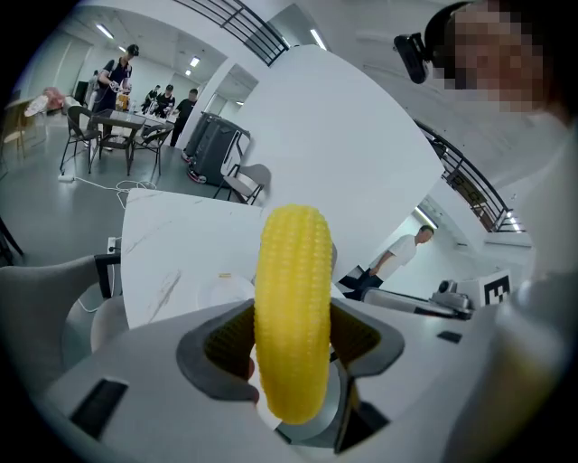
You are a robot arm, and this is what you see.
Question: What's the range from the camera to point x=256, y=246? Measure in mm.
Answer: Approximately 499 millimeters.

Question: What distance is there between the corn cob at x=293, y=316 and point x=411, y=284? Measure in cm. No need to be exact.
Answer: About 451 centimeters, straight-line.

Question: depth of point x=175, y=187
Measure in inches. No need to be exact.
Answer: Looks like 58 inches.

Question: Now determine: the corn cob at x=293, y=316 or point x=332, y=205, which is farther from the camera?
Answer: I think point x=332, y=205.

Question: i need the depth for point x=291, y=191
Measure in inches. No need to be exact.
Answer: 68 inches.

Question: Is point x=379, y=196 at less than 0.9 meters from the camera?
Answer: Nope

